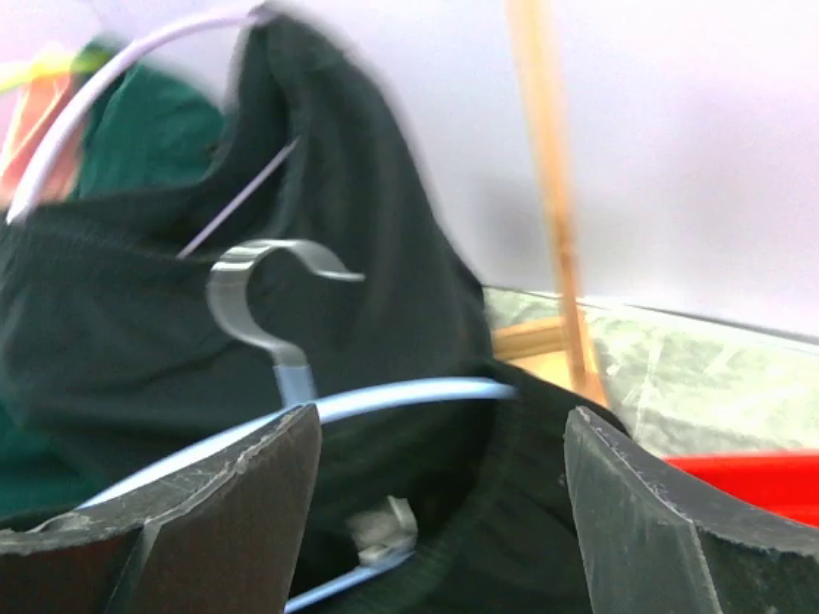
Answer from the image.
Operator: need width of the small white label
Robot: Probably around 1.4 inches.
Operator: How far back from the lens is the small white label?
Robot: Around 13.0 inches.
